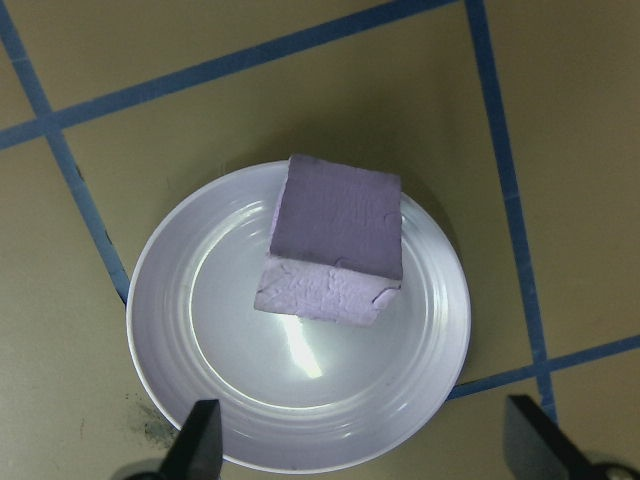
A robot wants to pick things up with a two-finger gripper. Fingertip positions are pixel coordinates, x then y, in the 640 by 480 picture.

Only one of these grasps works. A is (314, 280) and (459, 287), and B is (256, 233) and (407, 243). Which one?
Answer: B

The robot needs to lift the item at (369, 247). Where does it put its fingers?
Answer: [[248, 224], [414, 259]]

